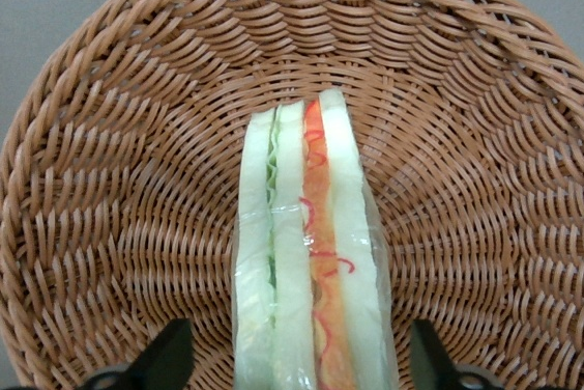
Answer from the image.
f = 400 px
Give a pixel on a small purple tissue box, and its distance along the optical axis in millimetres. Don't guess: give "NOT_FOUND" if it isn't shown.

NOT_FOUND

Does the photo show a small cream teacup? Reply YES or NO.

NO

Point to the round reddish-brown wicker basket. Don't guess: give "NOT_FOUND" if it isn't shown.

(x=498, y=205)

